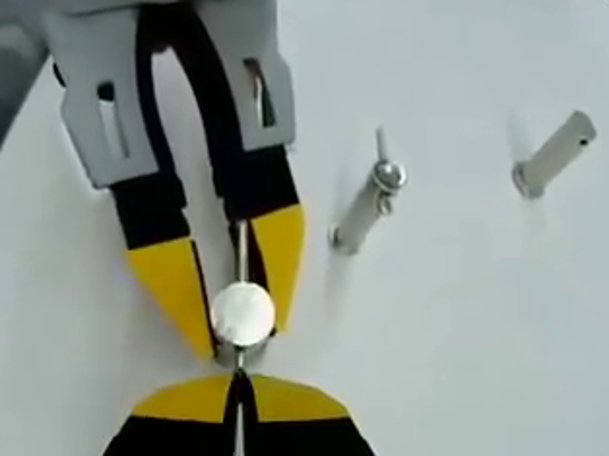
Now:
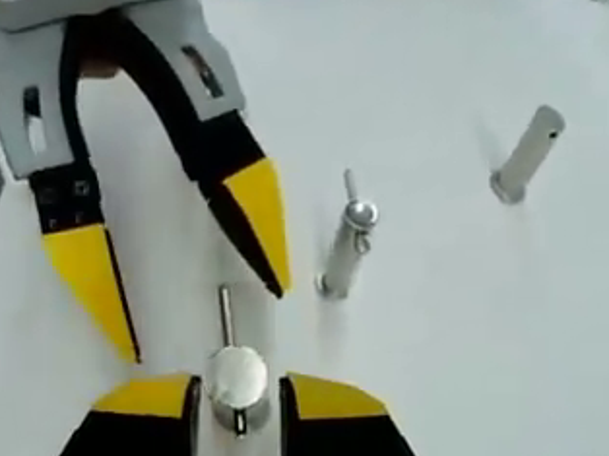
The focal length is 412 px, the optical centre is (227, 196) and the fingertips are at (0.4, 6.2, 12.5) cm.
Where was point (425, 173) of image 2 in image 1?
[452, 149]
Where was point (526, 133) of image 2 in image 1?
[556, 133]
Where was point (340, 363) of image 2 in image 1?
[339, 319]
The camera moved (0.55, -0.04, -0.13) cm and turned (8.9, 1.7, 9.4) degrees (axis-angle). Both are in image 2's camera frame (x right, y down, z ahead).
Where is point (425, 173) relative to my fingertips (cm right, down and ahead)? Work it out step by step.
Match in image 1: (452, 149)
Lens distortion: too large to triangulate
Estimated depth: about 23.2 cm
Right of the camera: about 12.1 cm
Down from the camera: about -1.4 cm
Offset = (right, down, depth) - fingertips = (12.1, -1.4, 23.2) - (0.4, 6.2, 12.5) = (11.7, -7.6, 10.7) cm
Between the fingers? no
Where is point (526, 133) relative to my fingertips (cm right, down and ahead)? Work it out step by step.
Match in image 1: (556, 133)
Lens distortion: too large to triangulate
Estimated depth: about 18.6 cm
Right of the camera: about 16.8 cm
Down from the camera: about -3.6 cm
Offset = (right, down, depth) - fingertips = (16.8, -3.6, 18.6) - (0.4, 6.2, 12.5) = (16.4, -9.8, 6.1) cm
Between the fingers? no
